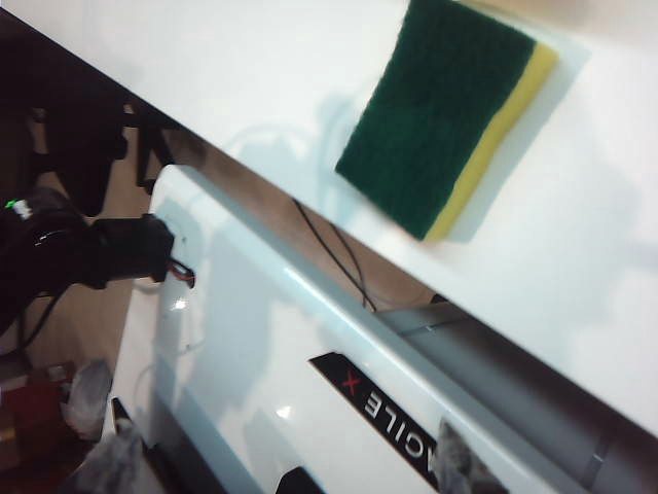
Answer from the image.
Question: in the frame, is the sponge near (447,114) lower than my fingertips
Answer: no

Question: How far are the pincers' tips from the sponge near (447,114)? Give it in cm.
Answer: 17.3

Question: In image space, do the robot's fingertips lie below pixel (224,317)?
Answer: yes

